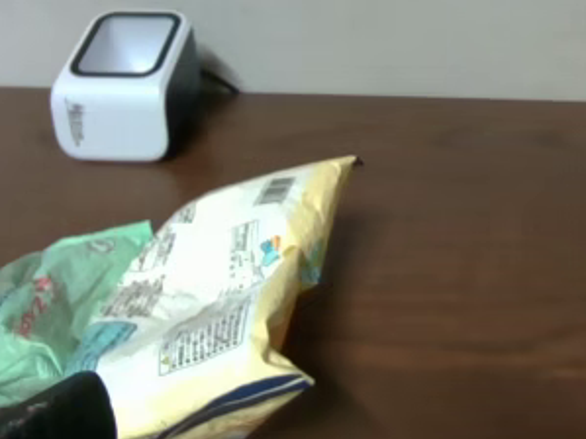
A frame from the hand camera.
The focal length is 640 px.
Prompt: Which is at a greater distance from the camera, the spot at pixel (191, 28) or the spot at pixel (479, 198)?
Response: spot at pixel (191, 28)

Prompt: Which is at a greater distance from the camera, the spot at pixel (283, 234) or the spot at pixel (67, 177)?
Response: spot at pixel (67, 177)

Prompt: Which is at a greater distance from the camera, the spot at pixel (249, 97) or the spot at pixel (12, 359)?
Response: spot at pixel (249, 97)

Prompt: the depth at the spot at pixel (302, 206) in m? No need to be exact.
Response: 0.34

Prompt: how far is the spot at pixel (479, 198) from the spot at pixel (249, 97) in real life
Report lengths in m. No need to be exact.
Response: 0.27

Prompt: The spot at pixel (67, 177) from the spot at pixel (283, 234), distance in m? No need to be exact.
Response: 0.25

